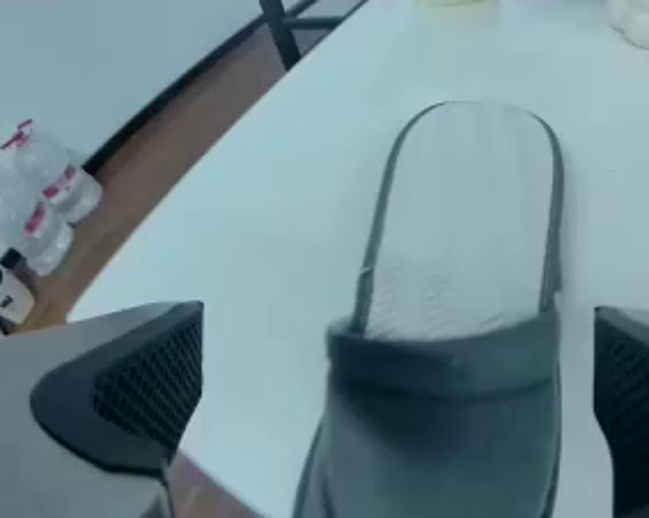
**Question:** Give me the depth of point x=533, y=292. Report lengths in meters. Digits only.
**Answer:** 0.18

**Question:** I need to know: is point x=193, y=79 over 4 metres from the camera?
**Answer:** No.

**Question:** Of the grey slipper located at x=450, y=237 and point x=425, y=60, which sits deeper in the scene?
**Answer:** point x=425, y=60

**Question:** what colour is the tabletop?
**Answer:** the tabletop is white.

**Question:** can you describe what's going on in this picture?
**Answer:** a gripper with dark textured pads is positioned over a table, with a single slipper between its two fingers. off to the left, some clear plastic bottles stand on the brown floor near the wall.

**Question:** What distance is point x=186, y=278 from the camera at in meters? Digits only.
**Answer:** 0.27

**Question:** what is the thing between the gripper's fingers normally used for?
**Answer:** it's normally worn on a foot, usually for walking around indoors.

